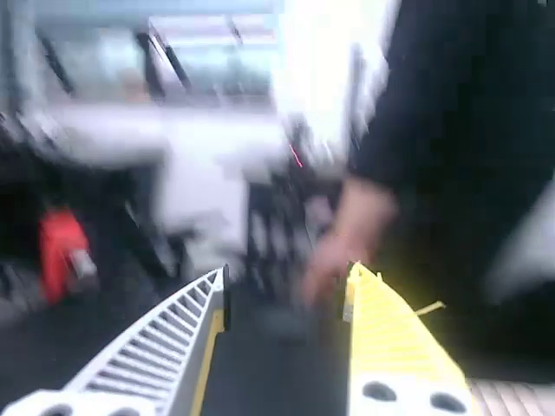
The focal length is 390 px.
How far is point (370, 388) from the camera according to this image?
7.6 cm

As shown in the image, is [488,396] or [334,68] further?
[334,68]

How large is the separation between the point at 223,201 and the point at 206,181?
0.149 meters

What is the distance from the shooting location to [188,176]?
2160 millimetres

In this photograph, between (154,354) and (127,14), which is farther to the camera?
(127,14)

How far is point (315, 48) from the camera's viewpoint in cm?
168.2

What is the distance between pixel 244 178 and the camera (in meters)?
2.202

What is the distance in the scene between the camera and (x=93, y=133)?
6.591ft

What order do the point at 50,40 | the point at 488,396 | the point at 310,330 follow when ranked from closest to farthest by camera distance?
the point at 488,396 → the point at 310,330 → the point at 50,40

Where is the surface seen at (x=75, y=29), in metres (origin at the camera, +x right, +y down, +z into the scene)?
(-0.906, -0.817, 1.860)

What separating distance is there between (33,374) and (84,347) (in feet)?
0.216

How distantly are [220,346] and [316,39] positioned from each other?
1.469m

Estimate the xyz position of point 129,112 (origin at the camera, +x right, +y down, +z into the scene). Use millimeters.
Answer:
(-702, -460, 2011)

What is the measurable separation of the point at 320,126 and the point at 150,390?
1788 millimetres

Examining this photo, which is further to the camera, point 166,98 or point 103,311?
point 166,98

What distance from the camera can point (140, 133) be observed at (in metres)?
2.049

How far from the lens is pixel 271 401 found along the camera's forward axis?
1.400 feet

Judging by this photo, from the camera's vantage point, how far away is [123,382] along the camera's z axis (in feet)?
0.258

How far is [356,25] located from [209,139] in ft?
3.071

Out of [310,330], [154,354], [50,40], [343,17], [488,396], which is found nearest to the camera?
[154,354]

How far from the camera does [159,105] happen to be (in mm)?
2010

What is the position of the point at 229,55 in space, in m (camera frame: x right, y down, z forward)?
(-0.191, -0.735, 1.967)

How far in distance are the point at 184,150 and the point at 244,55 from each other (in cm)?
58.3
